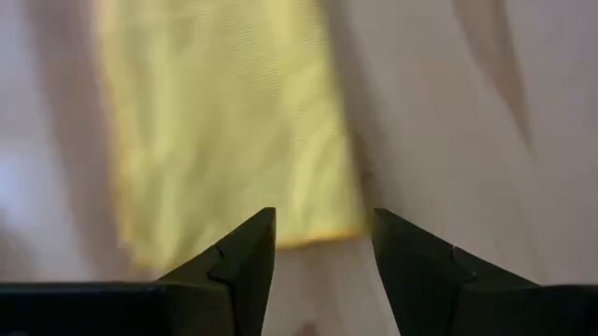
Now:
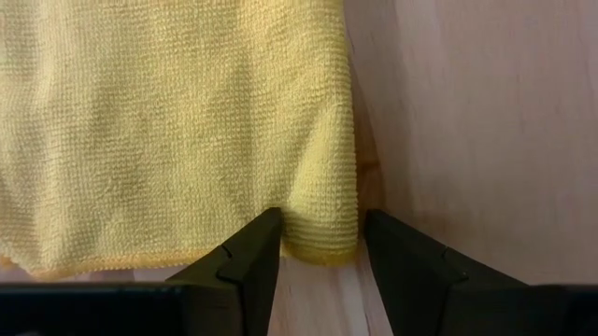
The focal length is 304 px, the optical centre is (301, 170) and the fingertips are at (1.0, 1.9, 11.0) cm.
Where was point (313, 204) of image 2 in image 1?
[327, 197]
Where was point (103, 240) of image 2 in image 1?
[204, 236]
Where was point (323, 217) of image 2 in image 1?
[335, 206]
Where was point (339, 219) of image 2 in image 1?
[345, 206]
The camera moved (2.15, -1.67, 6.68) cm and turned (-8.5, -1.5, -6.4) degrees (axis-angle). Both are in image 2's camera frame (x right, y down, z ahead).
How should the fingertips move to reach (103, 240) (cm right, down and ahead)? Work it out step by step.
Match in image 1: (204, 236)
Lens distortion: small
Without the rotation = (204, 236) rotated by (8.5, 1.5, 6.4) degrees = (210, 179)
Shift in x = 210 - 103 = 107 px
Pixels from centre = 210 - 301 = -91 px
Depth = (focal length * move right - pixels from centre * move ahead) / shift = (304 * 2.15 - (-91) * 6.68) / 107 = (653.6 - (-607.88)) / 107 = 1261.48 / 107 = 11.8 cm
Right of the camera = (x - centre x) * depth / focal length = (103 - 301) * 11.8 / 304 = -7.7 cm
Down from the camera = (y - centre y) * depth / focal length = (240 - 170) * 11.8 / 304 = 2.7 cm
From the fingertips = (right, down, depth) - fingertips = (-7.7, 2.7, 11.8) - (1.0, 1.9, 11.0) = (-8.7, 0.8, 0.8) cm
Between the fingers? no
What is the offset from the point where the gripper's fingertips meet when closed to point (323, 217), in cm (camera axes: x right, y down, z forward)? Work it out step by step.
Match in image 1: (335, 206)
Lens distortion: small
Without the rotation = (335, 206) rotated by (8.5, 1.5, 6.4) degrees = (341, 165)
Shift in y = 165 - 217 = -52 px
Pixels from centre = 165 - 170 = -5 px
Depth = (focal length * move down - pixels from centre * move ahead) / shift = (304 * (-1.67) - (-5) * 6.68) / (-52) = (-507.68 - (-33.4)) / (-52) = -474.28 / (-52) = 9.1 cm
Right of the camera = (x - centre x) * depth / focal length = (323 - 301) * 9.1 / 304 = 0.7 cm
Down from the camera = (y - centre y) * depth / focal length = (217 - 170) * 9.1 / 304 = 1.4 cm
From the fingertips = (right, down, depth) - fingertips = (0.7, 1.4, 9.1) - (1.0, 1.9, 11.0) = (-0.3, -0.5, -1.9) cm
Between the fingers? maybe
